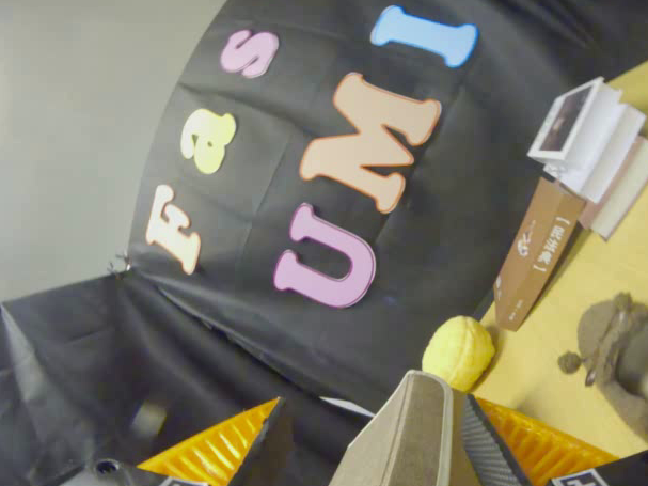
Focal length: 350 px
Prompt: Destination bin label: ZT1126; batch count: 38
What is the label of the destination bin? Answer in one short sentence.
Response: The destination bin label is ZT1126.

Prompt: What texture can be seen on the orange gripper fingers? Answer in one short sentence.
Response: The orange fingers have a row of ridges along them.

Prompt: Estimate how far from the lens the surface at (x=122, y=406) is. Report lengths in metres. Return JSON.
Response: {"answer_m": 0.727}

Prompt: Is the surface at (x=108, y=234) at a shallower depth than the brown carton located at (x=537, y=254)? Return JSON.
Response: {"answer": false}

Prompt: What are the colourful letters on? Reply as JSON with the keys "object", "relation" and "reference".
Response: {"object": "colourful letters", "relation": "on", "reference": "black cloth"}

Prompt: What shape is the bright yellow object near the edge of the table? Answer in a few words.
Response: Round, like a ball

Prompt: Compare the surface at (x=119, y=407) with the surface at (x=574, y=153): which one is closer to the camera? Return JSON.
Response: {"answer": "surface at (x=574, y=153)"}

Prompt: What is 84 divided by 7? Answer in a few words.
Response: It is 12

